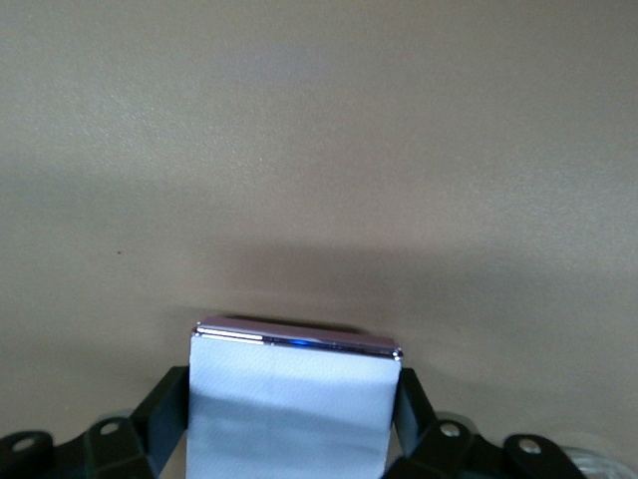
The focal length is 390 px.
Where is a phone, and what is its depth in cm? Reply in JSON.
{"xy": [293, 401], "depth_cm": 13.4}
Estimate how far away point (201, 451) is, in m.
0.137
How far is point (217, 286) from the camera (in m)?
0.153
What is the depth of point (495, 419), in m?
0.161
